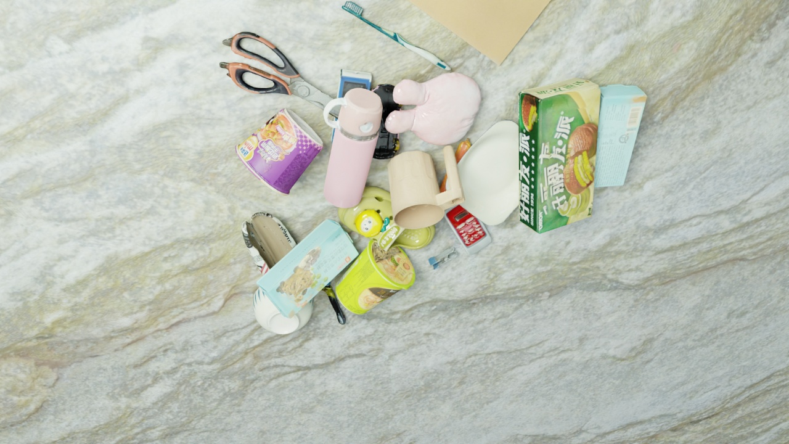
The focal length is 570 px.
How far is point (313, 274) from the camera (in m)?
0.96
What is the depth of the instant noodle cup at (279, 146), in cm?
87.0
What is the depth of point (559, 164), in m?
0.91
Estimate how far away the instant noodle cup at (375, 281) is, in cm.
104.8
